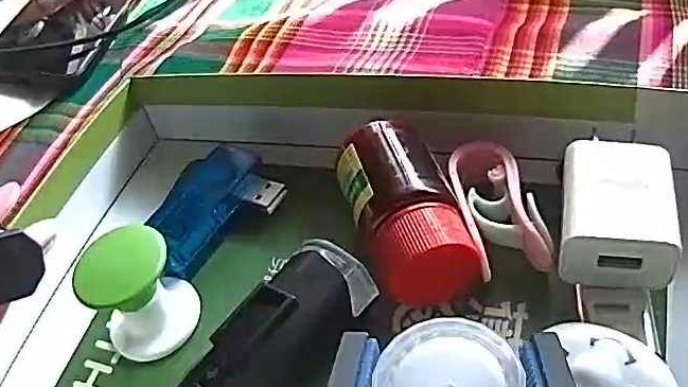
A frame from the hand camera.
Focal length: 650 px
- Is it wrong to say the pink clip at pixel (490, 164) isn't to the right of the white charger?
[A] no [B] yes
- [A] no
- To make the pink clip bump the white charger by a sideways shove, should the shove go rightward or leftward, as the camera sees it?
[A] rightward [B] leftward
- [A] rightward
- Suppose a haze effect is added that grows stronger toward the top of the picture; which of the white charger or the pink clip looks hazier?
[A] the white charger [B] the pink clip
- [B] the pink clip
